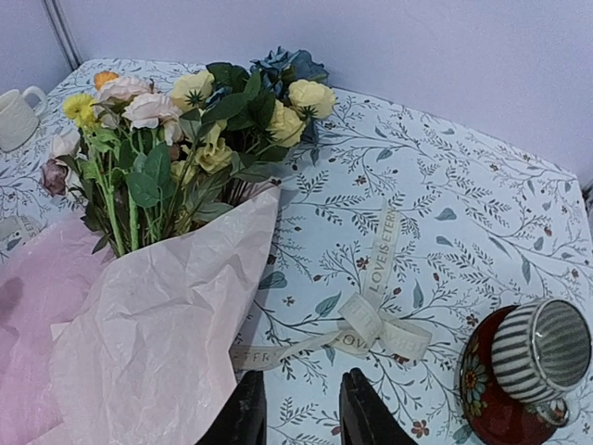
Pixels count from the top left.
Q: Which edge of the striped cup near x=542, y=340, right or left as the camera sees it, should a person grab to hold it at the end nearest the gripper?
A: left
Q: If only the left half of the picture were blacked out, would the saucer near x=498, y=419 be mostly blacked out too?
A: no
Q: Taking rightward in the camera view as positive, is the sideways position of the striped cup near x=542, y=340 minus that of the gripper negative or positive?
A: positive
